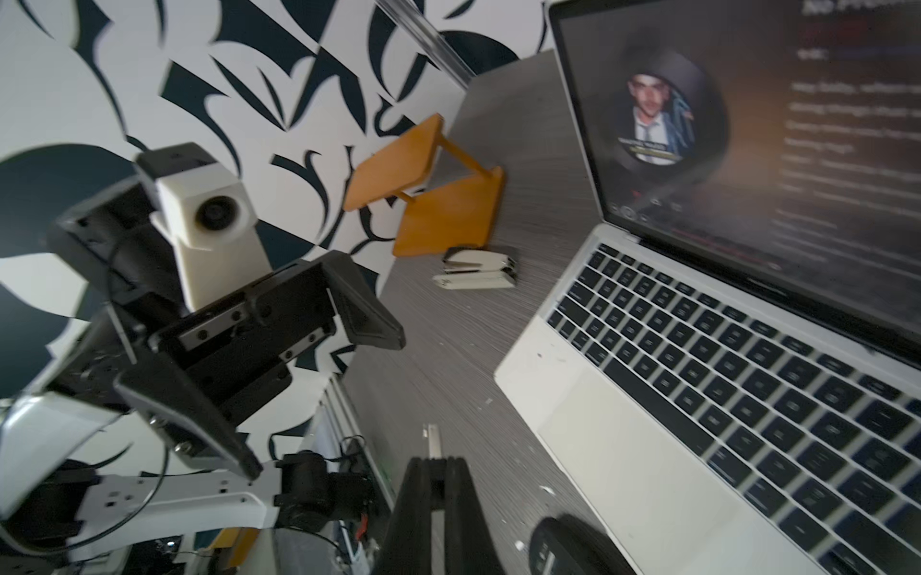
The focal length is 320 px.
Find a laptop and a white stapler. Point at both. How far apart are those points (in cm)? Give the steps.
Laptop: pixel (708, 374), depth ≈ 25.2 cm
White stapler: pixel (475, 268), depth ≈ 47.0 cm
Gap in the image plane ≈ 18.6 cm
Depth gap = 47.0 − 25.2 = 21.8 cm
Distance = √(gap in the image plane² + depth gap²) = √(18.6² + 21.8²) = 28.7 cm
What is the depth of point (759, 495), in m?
0.21
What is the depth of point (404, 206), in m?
0.78
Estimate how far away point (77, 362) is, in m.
0.25
